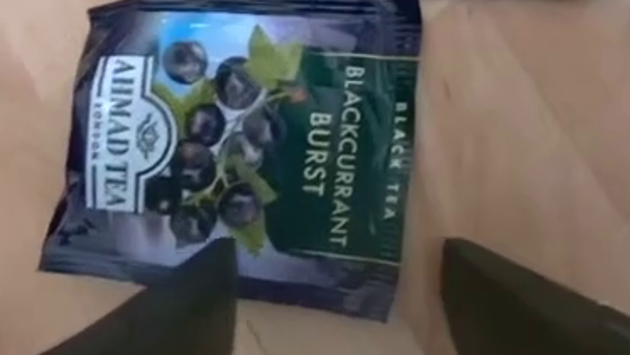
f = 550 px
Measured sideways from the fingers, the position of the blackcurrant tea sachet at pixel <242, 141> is 2 cm left.
